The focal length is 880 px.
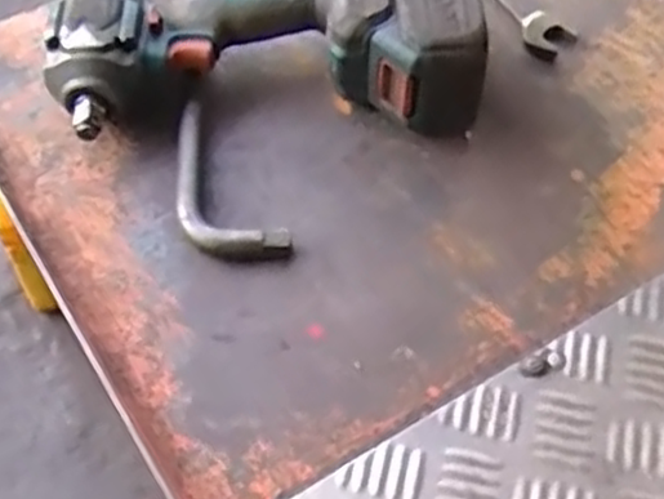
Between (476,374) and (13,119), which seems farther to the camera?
(13,119)

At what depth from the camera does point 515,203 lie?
0.526 m

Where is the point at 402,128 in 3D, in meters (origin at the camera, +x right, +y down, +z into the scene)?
(0.044, -0.075, 0.551)

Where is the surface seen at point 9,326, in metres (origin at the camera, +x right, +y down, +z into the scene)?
(-0.343, 0.082, 0.927)

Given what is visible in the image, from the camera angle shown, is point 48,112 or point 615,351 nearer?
point 615,351

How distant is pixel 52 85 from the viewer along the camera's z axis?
0.512 metres

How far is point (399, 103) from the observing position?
53.1 cm

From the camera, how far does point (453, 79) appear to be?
50.6 cm

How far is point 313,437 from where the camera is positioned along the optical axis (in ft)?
1.434

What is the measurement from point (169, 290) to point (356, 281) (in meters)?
0.104

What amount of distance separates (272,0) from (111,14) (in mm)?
97

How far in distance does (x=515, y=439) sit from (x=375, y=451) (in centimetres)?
7.1

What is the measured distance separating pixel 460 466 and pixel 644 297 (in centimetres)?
14.6

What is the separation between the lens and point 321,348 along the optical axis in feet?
1.529

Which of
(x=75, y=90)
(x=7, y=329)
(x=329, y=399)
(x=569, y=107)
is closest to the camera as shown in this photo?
(x=329, y=399)

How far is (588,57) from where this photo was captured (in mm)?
595

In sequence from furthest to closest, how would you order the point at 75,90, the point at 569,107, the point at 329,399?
the point at 569,107 > the point at 75,90 > the point at 329,399

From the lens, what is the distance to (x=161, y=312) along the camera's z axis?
47.7 centimetres

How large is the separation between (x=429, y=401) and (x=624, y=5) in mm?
345

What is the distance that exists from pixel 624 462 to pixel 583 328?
0.249 ft

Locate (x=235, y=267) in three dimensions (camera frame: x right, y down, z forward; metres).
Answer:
(-0.054, 0.010, 0.491)

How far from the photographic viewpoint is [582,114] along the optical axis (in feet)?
1.860

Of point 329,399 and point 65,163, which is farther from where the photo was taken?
point 65,163
